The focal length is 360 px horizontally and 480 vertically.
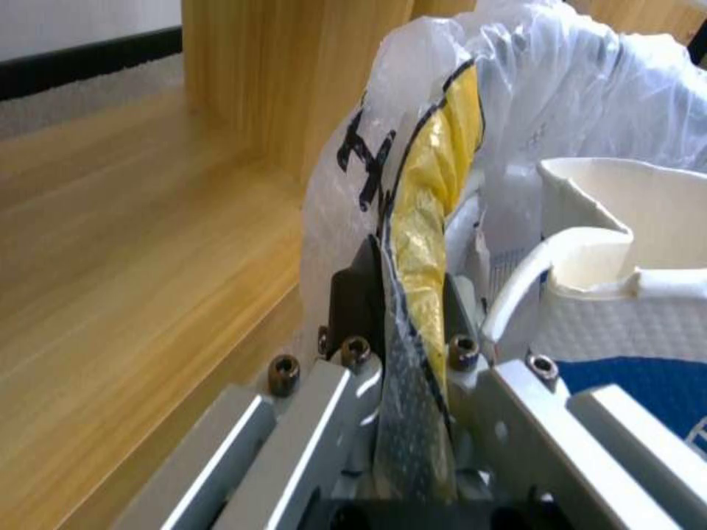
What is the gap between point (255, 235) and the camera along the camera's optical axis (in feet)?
1.62

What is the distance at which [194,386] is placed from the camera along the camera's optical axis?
35.6 cm

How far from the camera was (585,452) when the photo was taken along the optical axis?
0.07 meters

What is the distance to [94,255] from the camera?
1.353 feet

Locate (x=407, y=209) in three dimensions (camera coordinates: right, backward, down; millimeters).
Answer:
(18, -122, -15)

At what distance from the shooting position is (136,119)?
57.5cm

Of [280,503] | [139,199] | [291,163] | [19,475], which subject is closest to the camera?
[280,503]

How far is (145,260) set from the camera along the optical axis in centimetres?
42.7

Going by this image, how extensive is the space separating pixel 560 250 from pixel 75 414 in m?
0.38

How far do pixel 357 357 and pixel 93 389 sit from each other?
0.34m

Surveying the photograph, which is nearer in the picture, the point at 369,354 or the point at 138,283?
the point at 369,354

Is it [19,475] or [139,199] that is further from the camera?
[139,199]

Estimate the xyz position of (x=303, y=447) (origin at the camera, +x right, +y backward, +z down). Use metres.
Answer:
(-0.010, -0.073, 0.027)

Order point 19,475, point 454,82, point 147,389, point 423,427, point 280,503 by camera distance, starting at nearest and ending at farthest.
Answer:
1. point 280,503
2. point 423,427
3. point 454,82
4. point 19,475
5. point 147,389

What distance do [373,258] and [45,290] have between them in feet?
1.35

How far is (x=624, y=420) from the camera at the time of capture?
7.2cm

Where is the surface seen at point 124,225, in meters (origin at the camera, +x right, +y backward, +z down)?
(-0.285, -0.447, -0.040)

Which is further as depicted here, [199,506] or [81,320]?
[81,320]

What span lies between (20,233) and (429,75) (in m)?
0.48

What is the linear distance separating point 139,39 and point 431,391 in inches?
37.98

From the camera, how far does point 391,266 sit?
11.5 centimetres

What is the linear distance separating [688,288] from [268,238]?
1.461ft

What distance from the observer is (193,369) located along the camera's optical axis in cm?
36.6
